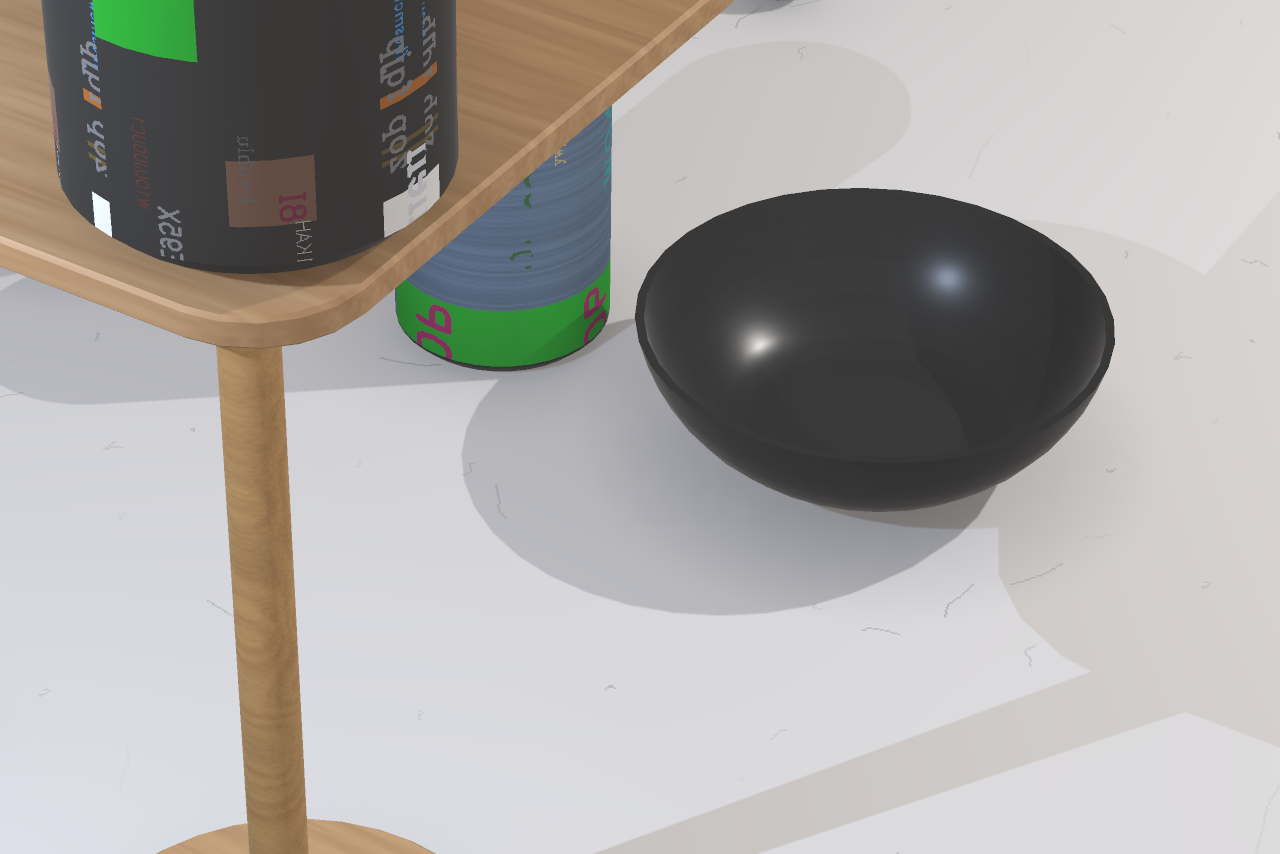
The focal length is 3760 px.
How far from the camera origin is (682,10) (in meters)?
0.857

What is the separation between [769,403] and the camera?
1.255 meters

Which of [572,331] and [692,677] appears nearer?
[692,677]

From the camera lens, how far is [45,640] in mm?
1158

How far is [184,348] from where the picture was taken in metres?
1.284

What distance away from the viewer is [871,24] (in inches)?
57.66

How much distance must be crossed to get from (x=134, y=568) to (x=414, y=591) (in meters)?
0.089

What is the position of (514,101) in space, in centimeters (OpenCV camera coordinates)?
(-2.8, -7.1, 82.4)

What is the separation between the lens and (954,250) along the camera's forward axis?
1277 millimetres

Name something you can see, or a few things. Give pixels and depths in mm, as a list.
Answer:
- bowl (873, 344): 1278 mm

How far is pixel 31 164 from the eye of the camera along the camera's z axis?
80.1cm

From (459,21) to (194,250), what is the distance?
118 millimetres

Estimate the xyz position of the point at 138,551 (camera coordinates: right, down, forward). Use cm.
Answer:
(-15.9, 4.0, 119.4)

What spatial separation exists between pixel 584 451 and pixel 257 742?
28.5 centimetres

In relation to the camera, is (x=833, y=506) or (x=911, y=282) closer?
(x=833, y=506)

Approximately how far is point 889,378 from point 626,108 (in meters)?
0.199

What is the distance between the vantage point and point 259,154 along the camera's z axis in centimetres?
74.5

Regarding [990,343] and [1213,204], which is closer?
[990,343]
